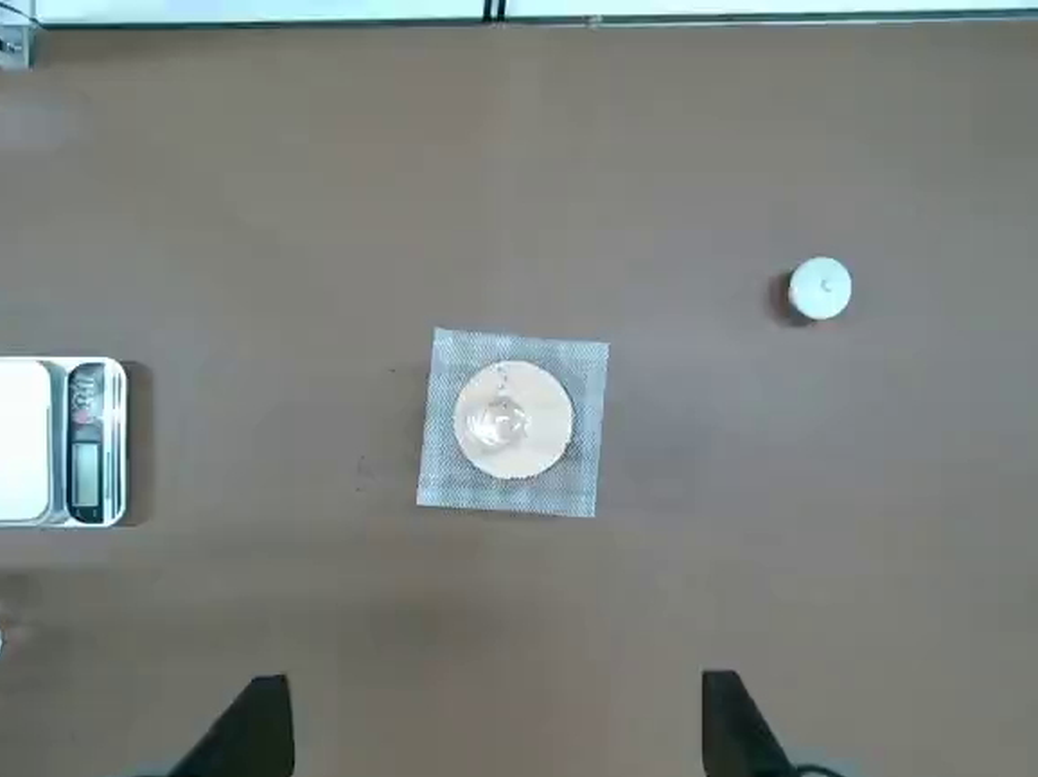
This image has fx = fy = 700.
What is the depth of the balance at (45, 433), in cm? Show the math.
True size: about 14.6 cm
Edges: (45, 357), (45, 526)
Size in the image = 526 - 357 = 169 px
Depth = focal length * true size / size in the image = 700 * 14.6 / 169 = 60.5 cm
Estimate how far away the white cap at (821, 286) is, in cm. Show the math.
True size: about 5.4 cm
Edges: (798, 311), (843, 265)
Size in the image = sqrt((843 - 798)^2 + (311 - 265)^2) = 64 px
Depth = focal length * true size / size in the image = 700 * 5.4 / 64 = 59.1 cm
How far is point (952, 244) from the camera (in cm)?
61.7
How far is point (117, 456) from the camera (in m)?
0.604
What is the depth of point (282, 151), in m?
0.624
